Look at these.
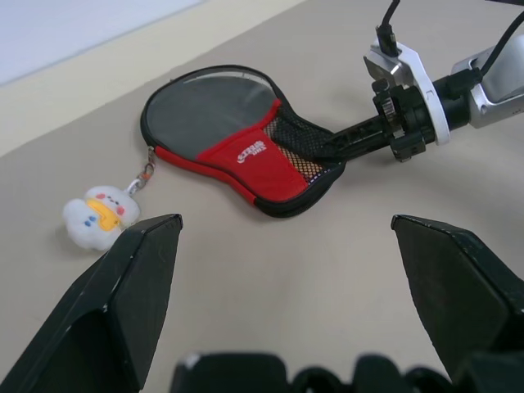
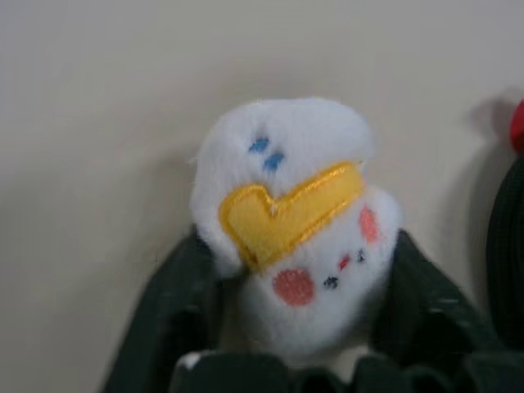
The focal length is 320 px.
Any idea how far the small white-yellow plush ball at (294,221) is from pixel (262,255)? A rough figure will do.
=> 1 centimetre.
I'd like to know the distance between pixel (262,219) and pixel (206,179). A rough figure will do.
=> 2 centimetres.
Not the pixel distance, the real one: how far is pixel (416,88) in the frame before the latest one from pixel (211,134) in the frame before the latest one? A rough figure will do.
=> 21 centimetres.
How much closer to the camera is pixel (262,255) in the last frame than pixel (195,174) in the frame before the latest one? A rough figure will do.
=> 27 centimetres.
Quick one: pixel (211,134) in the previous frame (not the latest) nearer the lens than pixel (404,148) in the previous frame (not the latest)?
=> No.
